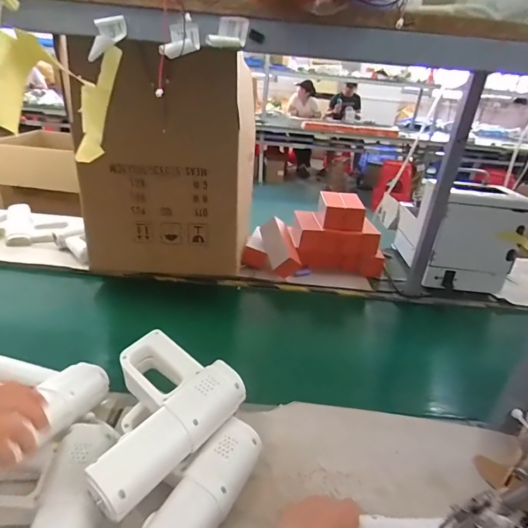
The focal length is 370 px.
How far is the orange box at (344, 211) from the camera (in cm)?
113.8
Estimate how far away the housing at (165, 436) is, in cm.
49.5
